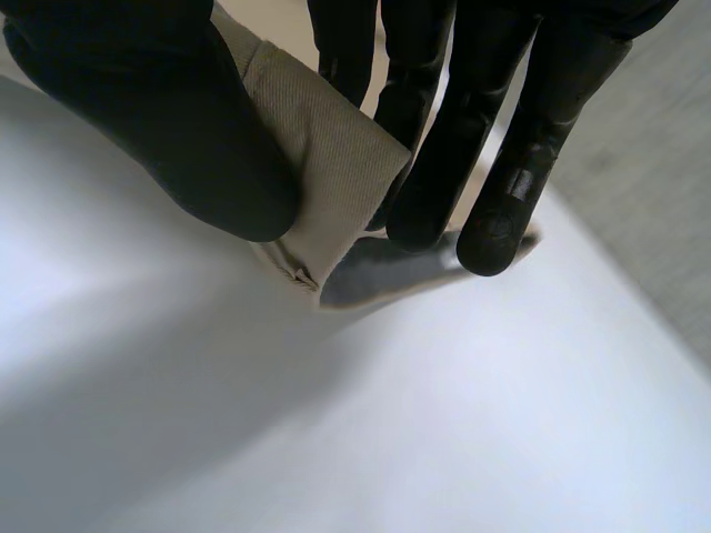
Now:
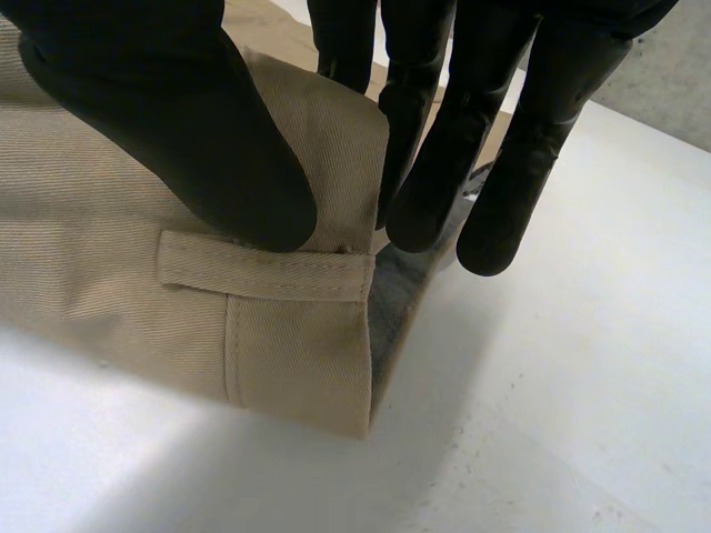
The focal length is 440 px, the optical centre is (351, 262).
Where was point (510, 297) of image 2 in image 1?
[385, 347]
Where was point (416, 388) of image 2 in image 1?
[273, 398]
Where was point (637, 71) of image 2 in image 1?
[592, 184]
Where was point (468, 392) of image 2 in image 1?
[312, 414]
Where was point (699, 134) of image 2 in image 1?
[618, 257]
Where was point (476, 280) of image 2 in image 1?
[365, 324]
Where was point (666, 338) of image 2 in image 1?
[492, 420]
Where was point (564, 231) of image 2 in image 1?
[460, 305]
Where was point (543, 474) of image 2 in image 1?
[339, 495]
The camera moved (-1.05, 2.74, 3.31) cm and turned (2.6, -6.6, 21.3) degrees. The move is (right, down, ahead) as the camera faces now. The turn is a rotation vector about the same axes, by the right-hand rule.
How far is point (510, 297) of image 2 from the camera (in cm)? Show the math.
In image 1: (385, 347)
Lens distortion: small
Without the rotation = (385, 347) rotated by (-2.6, 6.6, -21.3) degrees = (469, 341)
Shift in y = 341 − 297 = 44 px
Pixels from centre = 341 − 262 = 79 px
Depth = (focal length × move down − pixels from centre × move ahead) / shift = (440 × 2.74 − 79 × 3.31) / 44 = (1205.6 − 261.49) / 44 = 944.11 / 44 = 21.5 cm
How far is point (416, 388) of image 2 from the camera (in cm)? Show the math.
In image 1: (273, 398)
Lens distortion: small
Without the rotation = (273, 398) rotated by (-2.6, 6.6, -21.3) degrees = (381, 429)
Shift in y = 429 − 388 = 41 px
Pixels from centre = 429 − 262 = 167 px
Depth = (focal length × move down − pixels from centre × move ahead) / shift = (440 × 2.74 − 167 × 3.31) / 41 = (1205.6 − 552.77) / 41 = 652.83 / 41 = 15.9 cm
